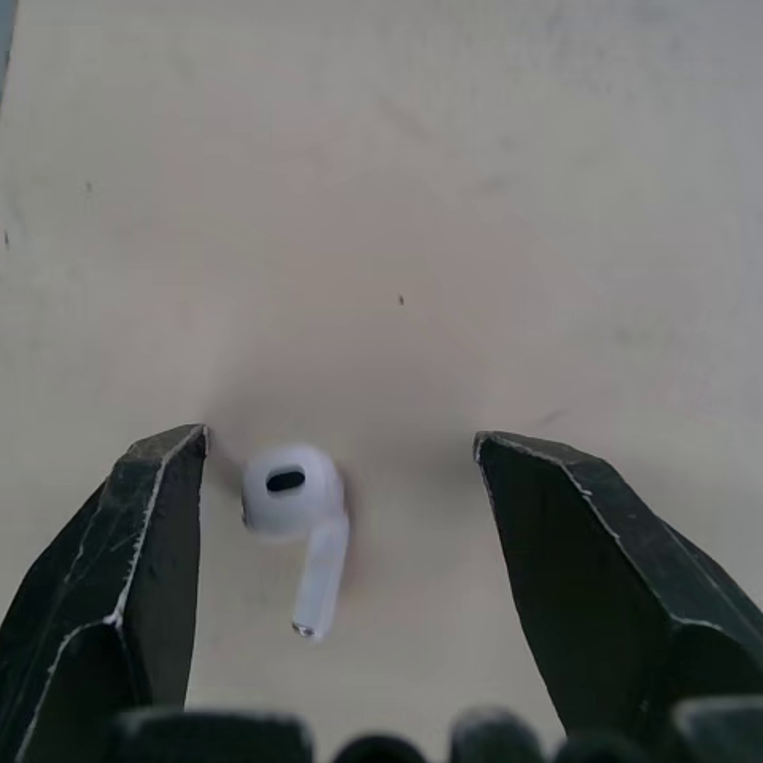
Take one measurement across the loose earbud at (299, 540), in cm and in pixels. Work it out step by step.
Physical span ≈ 3.1 cm
Edge pixels: (285, 445), (314, 640)
Span in the image = √((314 − 285)² + (640 − 445)²) = 197 px
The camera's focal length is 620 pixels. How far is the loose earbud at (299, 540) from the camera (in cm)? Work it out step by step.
Distance from the camera = focal length × physical span / span in the image = 620 × 3.1 / 197 = 9.8 cm
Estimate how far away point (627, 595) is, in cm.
6.5
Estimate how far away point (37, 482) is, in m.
0.105
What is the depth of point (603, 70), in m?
0.102
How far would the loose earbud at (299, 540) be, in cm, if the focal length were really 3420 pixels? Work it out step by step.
Distance from the camera = focal length × physical span / span in the image = 3420 × 3.1 / 197 = 53.8 cm
